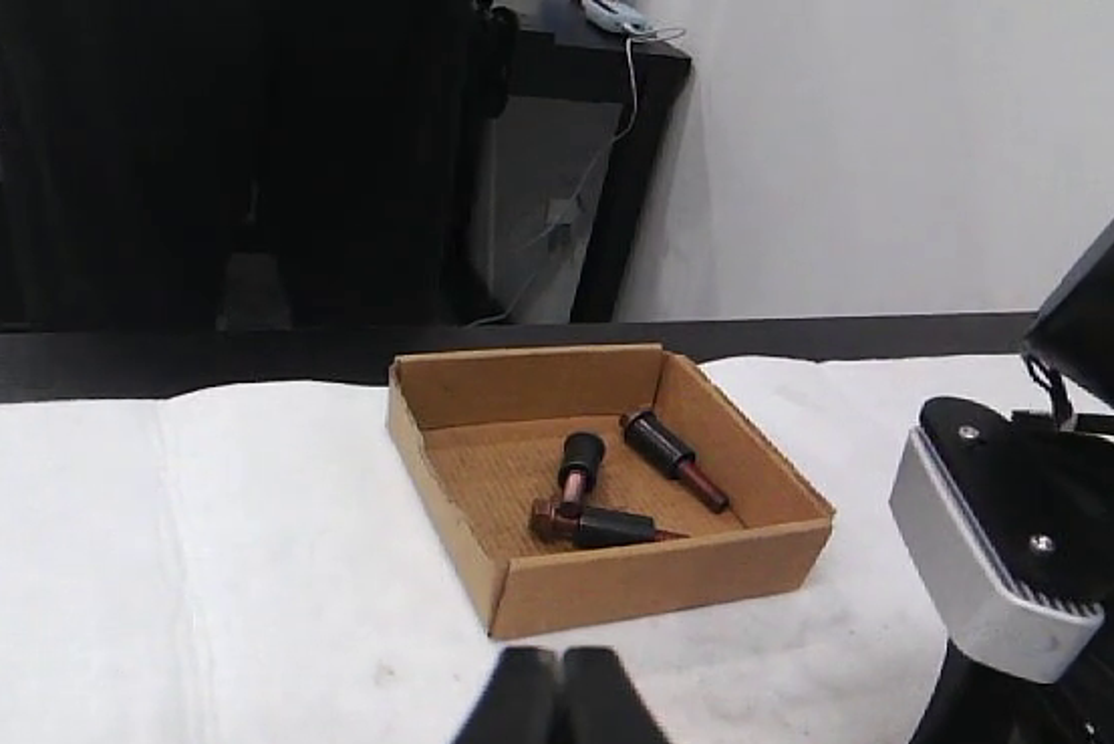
What does the cardboard box measure across? No need to be exact. Tell me briefly.
The breadth of the cardboard box is about 17 centimetres.
Depth reading at the cardboard box? No need to be exact. Answer in a sentence.
The picture puts the cardboard box at a depth of 40 centimetres.
